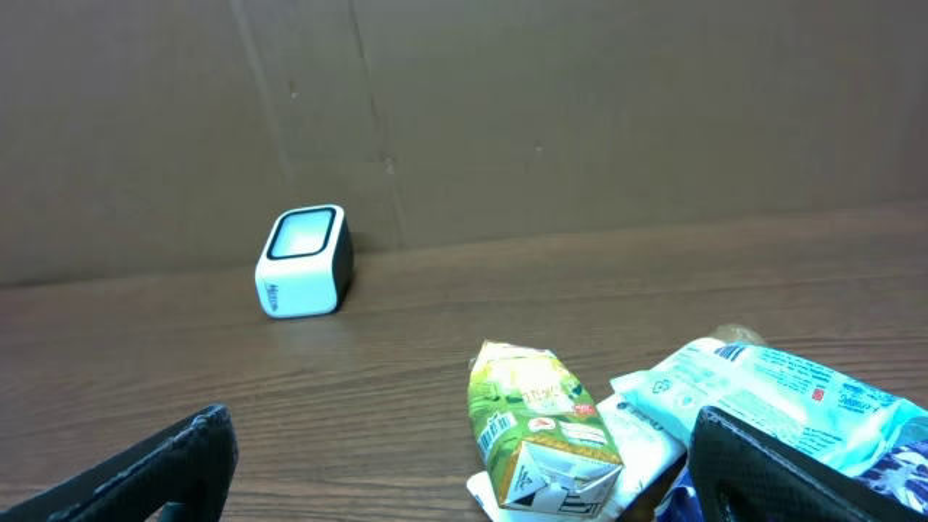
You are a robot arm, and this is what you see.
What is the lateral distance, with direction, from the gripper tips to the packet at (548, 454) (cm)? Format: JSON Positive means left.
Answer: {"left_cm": -4.3}
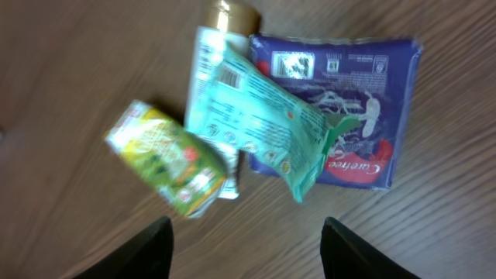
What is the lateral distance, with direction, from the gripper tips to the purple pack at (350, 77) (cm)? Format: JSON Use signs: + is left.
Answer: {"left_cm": -7.9}
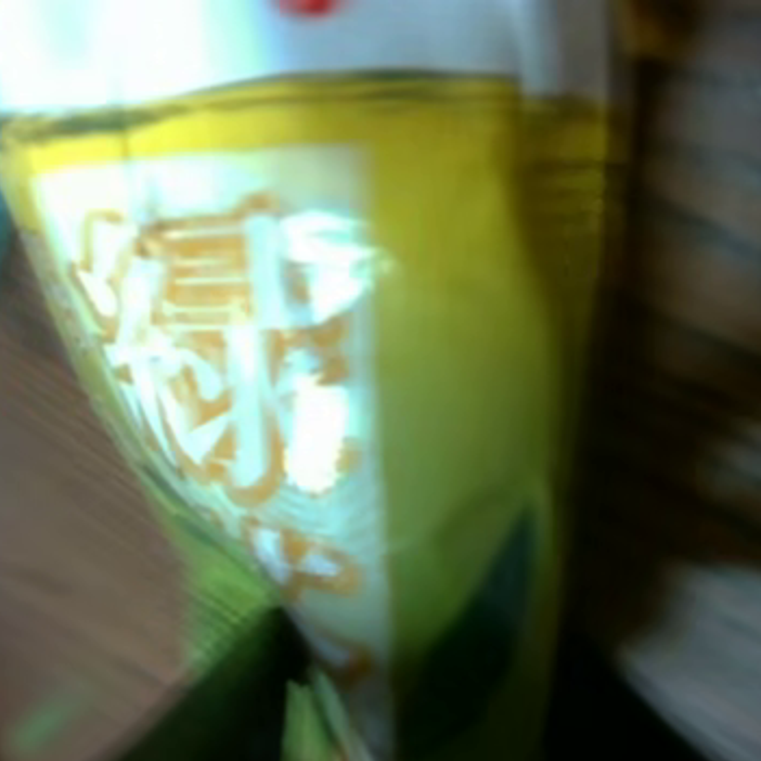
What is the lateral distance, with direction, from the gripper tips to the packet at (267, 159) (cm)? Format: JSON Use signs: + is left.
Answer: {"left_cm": 1.3}
